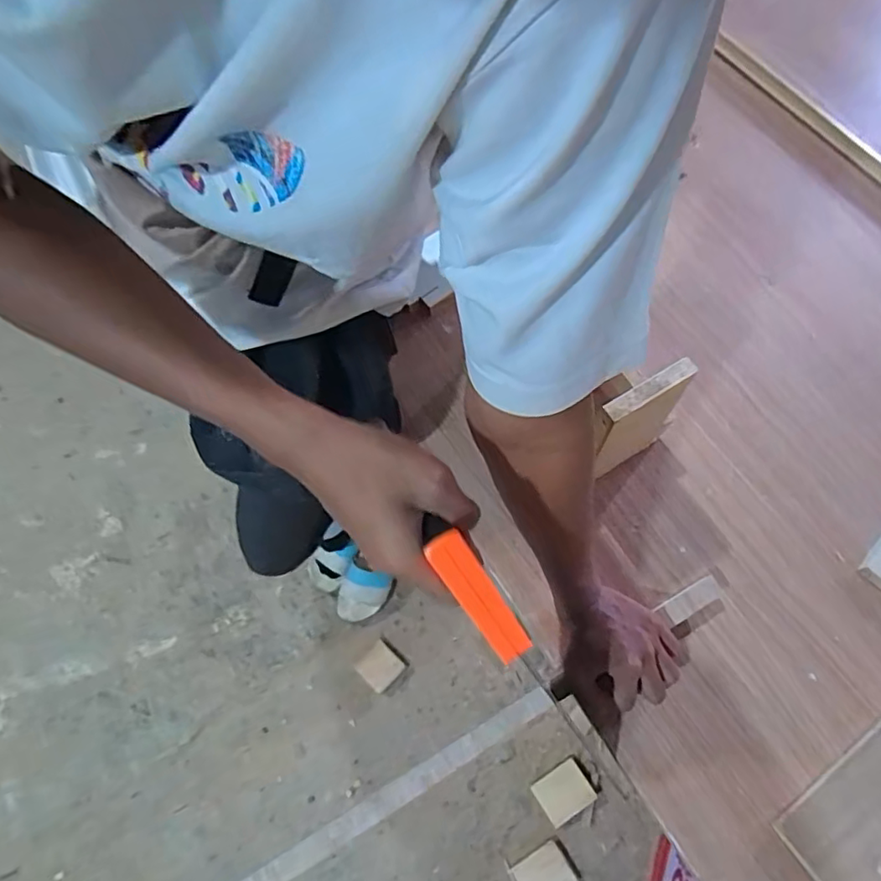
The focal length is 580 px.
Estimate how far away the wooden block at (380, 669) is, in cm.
128.7
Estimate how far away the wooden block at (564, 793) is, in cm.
120.4
